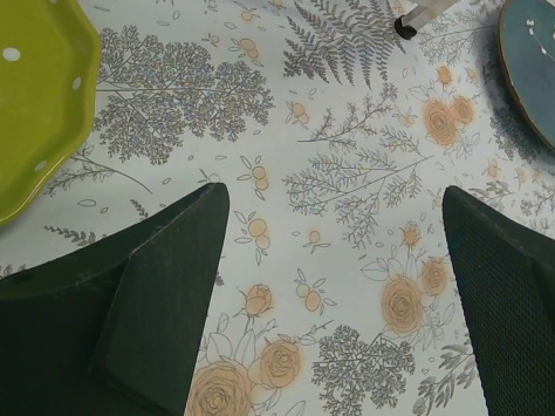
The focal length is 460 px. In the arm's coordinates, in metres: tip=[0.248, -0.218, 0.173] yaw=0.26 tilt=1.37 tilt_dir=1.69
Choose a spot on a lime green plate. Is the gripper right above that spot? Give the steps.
Lime green plate: at (34, 41)
Where the gripper would land: (179, 264)
Offset right in the image ≈ -0.100 m
Offset up in the image ≈ 0.103 m
Image right, in the arm's axes = (cos(yaw), sin(yaw)) = (cos(0.26), sin(0.26)) = (0.966, 0.257)
Image up, in the arm's axes = (-sin(yaw), cos(yaw)) = (-0.257, 0.966)
Move = offset right * image right + offset up * image up = -0.100 * (0.966, 0.257) + 0.103 * (-0.257, 0.966) = (-0.123, 0.074) m
Target = tip + move = (0.248, -0.218) + (-0.123, 0.074) = (0.125, -0.144) m
Distance to move = sqrt((-0.123)^2 + 0.074^2) = 0.144 m
Lined up (within 0.02 m)? 0.144 >= 0.02, so no
